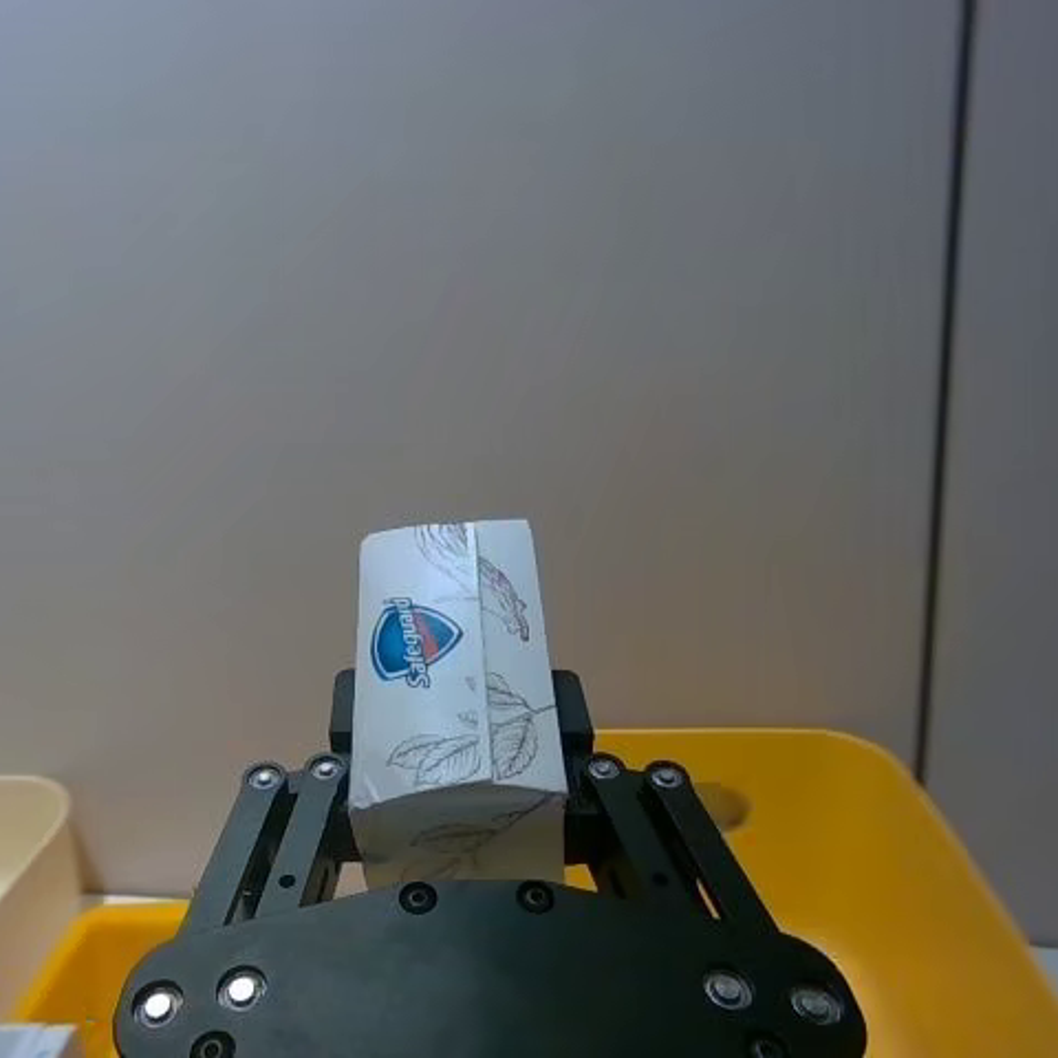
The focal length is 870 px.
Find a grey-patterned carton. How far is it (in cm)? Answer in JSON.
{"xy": [459, 765], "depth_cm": 14.2}
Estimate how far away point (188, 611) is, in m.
0.462
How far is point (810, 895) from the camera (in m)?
0.428
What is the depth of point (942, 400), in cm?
35.6
